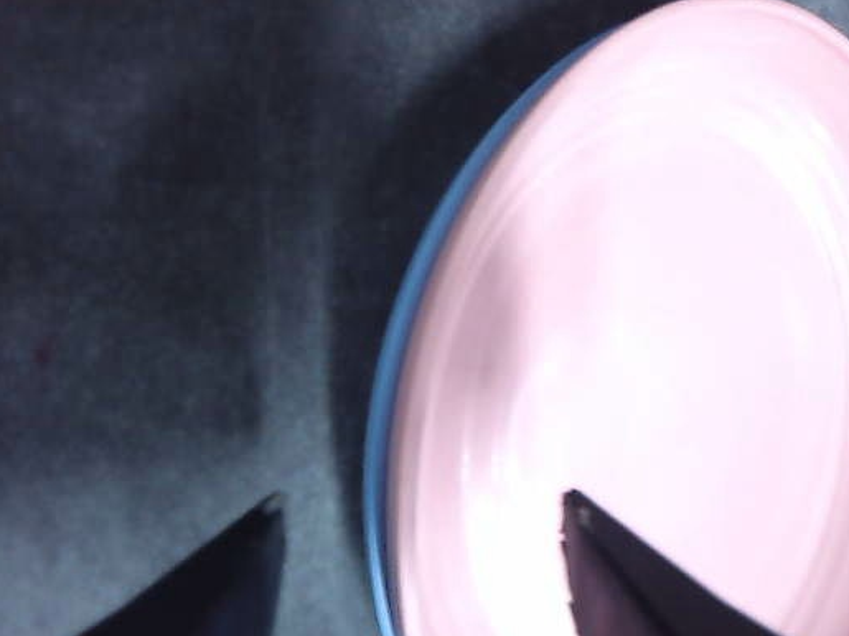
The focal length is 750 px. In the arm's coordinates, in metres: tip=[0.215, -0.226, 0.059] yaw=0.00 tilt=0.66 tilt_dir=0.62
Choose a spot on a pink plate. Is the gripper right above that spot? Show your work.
Pink plate: at (678, 320)
Spot straight below the gripper: (410, 509)
Error right in the picture ≈ 0.091 m
Error up in the picture ≈ 0.034 m
Picture right, in the arm's axes = (cos(yaw), sin(yaw)) = (cos(0.00), sin(0.00)) = (1.000, 0.000)
Picture up, in the arm's axes = (-sin(yaw), cos(yaw)) = (0.000, 1.000)
Move = error right * picture right + error up * picture up = 0.091 * (1.000, 0.000) + 0.034 * (0.000, 1.000) = (0.091, 0.034) m
Goal = tip + move = (0.215, -0.226) + (0.091, 0.034) = (0.306, -0.192) m
Distance to move = sqrt(0.091^2 + 0.034^2) = 0.097 m
Lined up (within 0.02 m)? 0.097 >= 0.02, so no
